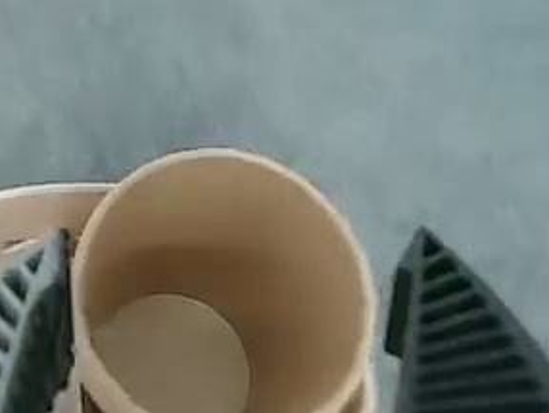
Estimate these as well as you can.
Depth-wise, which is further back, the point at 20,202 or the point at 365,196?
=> point at 365,196
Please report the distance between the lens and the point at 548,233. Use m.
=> 0.515
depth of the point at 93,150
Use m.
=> 0.432
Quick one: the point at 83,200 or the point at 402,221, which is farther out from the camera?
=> point at 402,221
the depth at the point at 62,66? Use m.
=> 0.448
